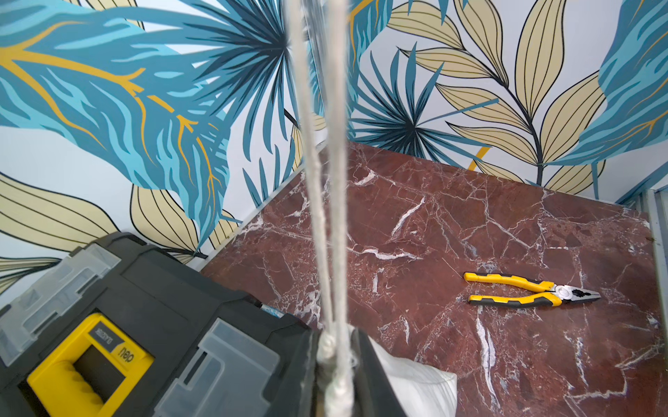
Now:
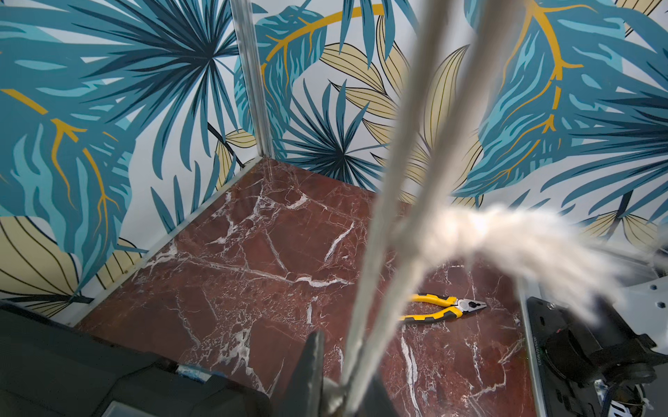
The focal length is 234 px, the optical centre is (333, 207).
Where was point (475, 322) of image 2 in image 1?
[581, 315]
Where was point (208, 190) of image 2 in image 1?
[286, 171]
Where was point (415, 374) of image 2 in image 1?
[492, 358]
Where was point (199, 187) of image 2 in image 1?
[279, 167]
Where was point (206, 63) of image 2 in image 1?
[281, 53]
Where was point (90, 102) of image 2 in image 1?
[199, 99]
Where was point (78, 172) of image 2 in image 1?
[194, 156]
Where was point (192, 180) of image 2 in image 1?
[273, 162]
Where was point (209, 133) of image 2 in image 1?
[285, 119]
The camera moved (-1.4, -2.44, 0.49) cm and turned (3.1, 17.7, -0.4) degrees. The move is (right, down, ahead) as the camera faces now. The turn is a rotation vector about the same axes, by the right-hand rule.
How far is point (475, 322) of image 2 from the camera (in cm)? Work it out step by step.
In image 1: (581, 315)
Lens distortion: small, but non-square pixels can throw off triangulation
Depth ≈ 42.8 cm
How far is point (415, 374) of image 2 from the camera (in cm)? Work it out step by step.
In image 1: (492, 358)
Lens distortion: small, but non-square pixels can throw off triangulation
Depth ≈ 36.7 cm
